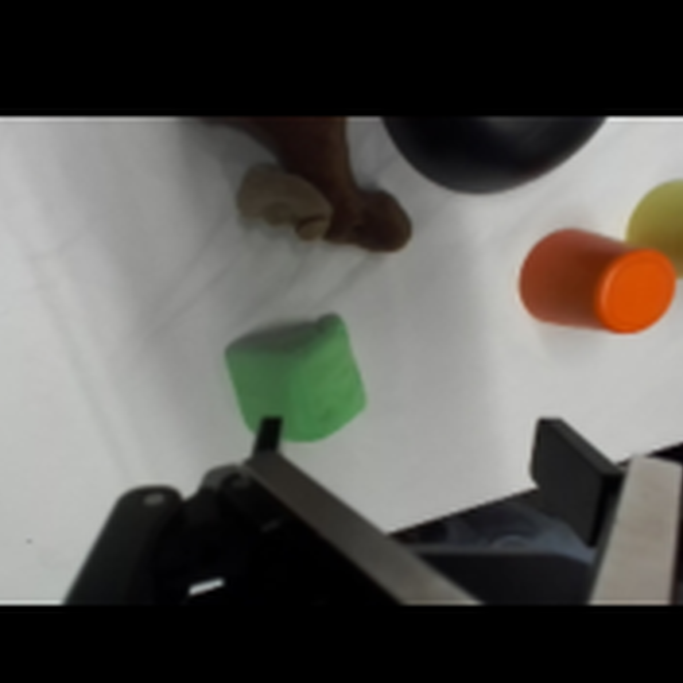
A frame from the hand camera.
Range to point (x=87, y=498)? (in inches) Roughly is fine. Somewhere near 15 inches.
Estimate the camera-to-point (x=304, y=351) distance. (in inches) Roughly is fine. That's 13 inches.
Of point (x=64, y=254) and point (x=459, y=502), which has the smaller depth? Point (x=64, y=254) is closest.
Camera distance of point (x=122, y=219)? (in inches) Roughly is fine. 13 inches.
